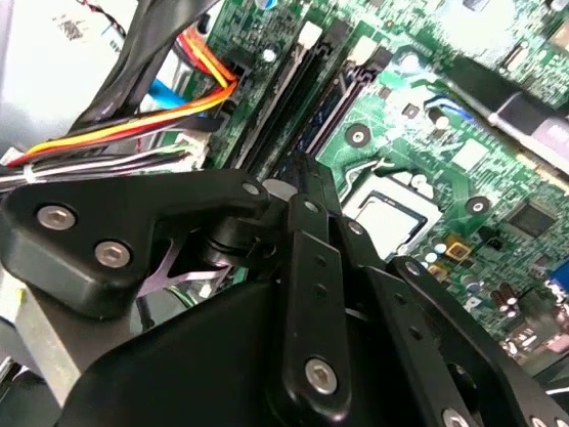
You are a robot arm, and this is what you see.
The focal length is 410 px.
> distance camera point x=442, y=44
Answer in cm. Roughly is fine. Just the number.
17
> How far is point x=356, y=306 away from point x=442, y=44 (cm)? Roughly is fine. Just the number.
12
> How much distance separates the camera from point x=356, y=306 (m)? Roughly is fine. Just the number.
0.10
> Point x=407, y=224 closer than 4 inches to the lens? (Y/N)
N.
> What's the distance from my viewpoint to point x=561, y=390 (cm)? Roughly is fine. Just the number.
20
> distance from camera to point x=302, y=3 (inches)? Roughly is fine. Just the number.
6
